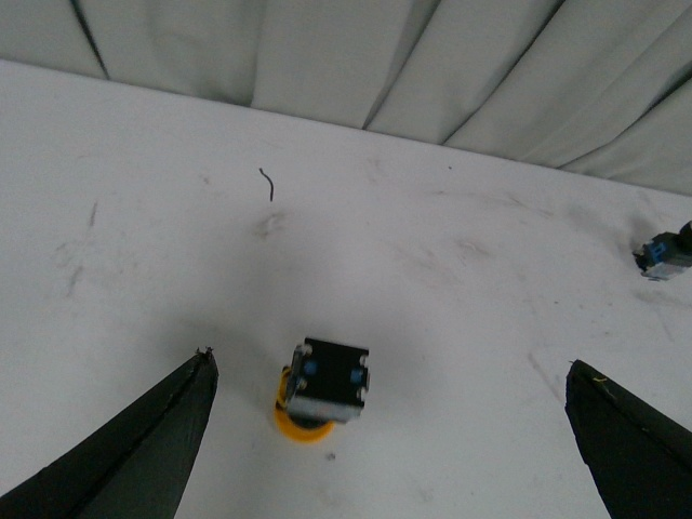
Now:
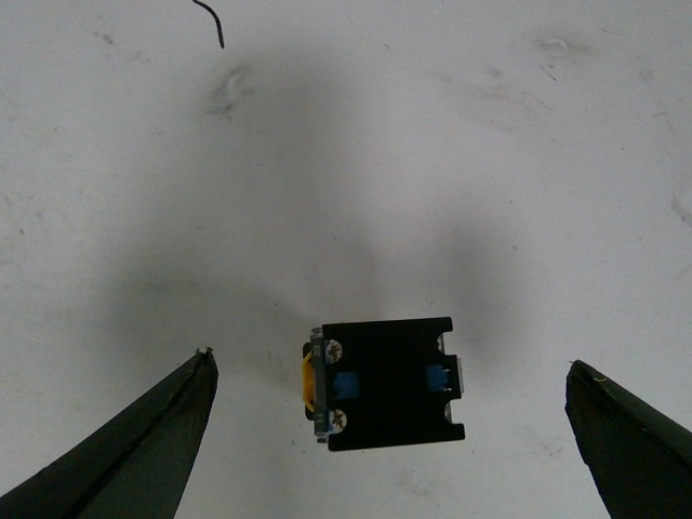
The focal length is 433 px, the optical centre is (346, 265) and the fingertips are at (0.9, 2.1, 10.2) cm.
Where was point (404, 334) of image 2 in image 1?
[344, 352]
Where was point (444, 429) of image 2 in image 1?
[355, 402]
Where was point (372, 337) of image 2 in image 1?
[328, 349]
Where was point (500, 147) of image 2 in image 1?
[424, 296]
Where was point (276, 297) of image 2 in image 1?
[265, 349]
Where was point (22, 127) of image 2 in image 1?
[141, 215]
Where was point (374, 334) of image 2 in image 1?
[329, 348]
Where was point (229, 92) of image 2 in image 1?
[268, 225]
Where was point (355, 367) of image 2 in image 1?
[316, 360]
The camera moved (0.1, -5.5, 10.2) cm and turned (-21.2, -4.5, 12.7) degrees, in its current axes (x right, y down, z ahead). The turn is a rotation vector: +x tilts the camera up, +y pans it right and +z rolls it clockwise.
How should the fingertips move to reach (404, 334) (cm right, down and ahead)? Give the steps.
Match in image 1: (344, 352)
Lens distortion: small
Corrected for the turn = (344, 352) rotated by (21.2, 4.5, -12.7) degrees = (379, 186)
Parallax in y = 186 - 334 = -148 px
Pixels from centre = 186 - 265 = -79 px
Depth = (focal length × move down - pixels from centre × move ahead) / parallax = (433 × (-5.5) - (-79) × 10.2) / (-148) = (-2381.5 - (-805.8)) / (-148) = -1575.7 / (-148) = 10.6 cm
Right of the camera = (x - centre x) × depth / focal length = (404 - 346) × 10.6 / 433 = 1.4 cm
Down from the camera = (y - centre y) × depth / focal length = (334 - 265) × 10.6 / 433 = 1.7 cm
From the fingertips = (right, down, depth) - fingertips = (1.4, 1.7, 10.6) - (0.9, 2.1, 10.2) = (0.5, -0.4, 0.4) cm
Between the fingers? maybe
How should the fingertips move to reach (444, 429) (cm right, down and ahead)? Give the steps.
Match in image 1: (355, 402)
Lens distortion: small
Corrected for the turn = (355, 402) rotated by (21.2, 4.5, -12.7) degrees = (400, 230)
Parallax in y = 230 - 429 = -199 px
Pixels from centre = 230 - 265 = -35 px
Depth = (focal length × move down - pixels from centre × move ahead) / parallax = (433 × (-5.5) - (-35) × 10.2) / (-199) = (-2381.5 - (-357)) / (-199) = -2024.5 / (-199) = 10.2 cm
Right of the camera = (x - centre x) × depth / focal length = (444 - 346) × 10.2 / 433 = 2.3 cm
Down from the camera = (y - centre y) × depth / focal length = (429 - 265) × 10.2 / 433 = 3.9 cm
From the fingertips = (right, down, depth) - fingertips = (2.3, 3.9, 10.2) - (0.9, 2.1, 10.2) = (1.4, 1.8, 0.0) cm
Between the fingers? maybe
